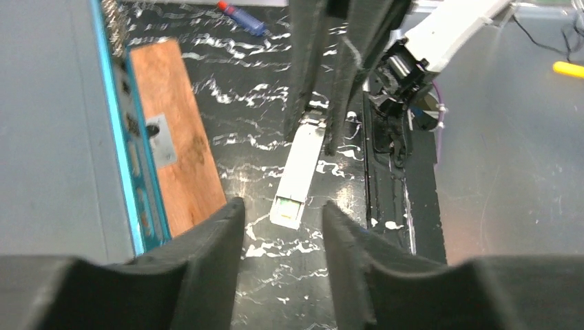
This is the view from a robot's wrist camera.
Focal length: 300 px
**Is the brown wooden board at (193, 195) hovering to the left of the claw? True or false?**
True

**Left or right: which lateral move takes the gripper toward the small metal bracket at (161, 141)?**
Left

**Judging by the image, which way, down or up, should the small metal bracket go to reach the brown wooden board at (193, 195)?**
Down

